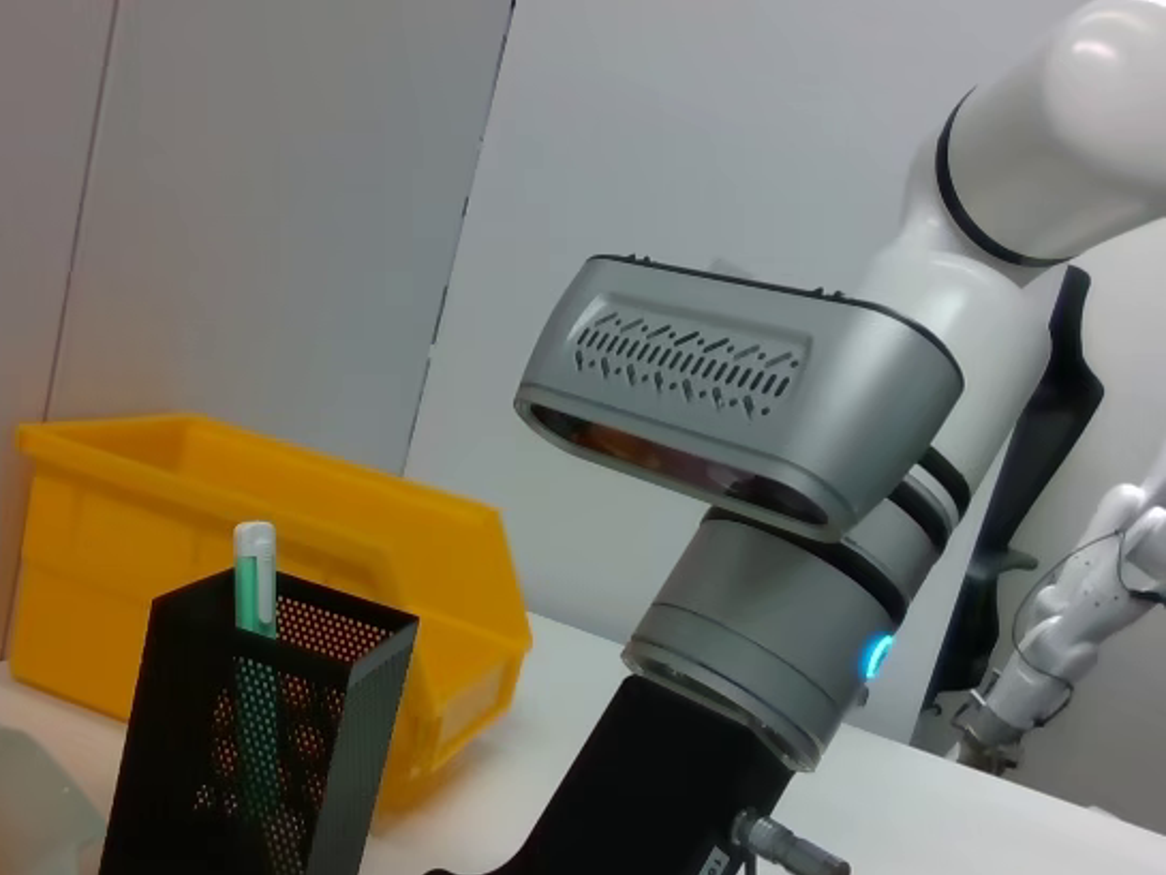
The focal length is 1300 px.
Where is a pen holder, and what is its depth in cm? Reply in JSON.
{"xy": [259, 737], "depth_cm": 42.2}
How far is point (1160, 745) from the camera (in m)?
2.486
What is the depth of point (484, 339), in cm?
96.3
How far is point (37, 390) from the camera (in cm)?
59.7
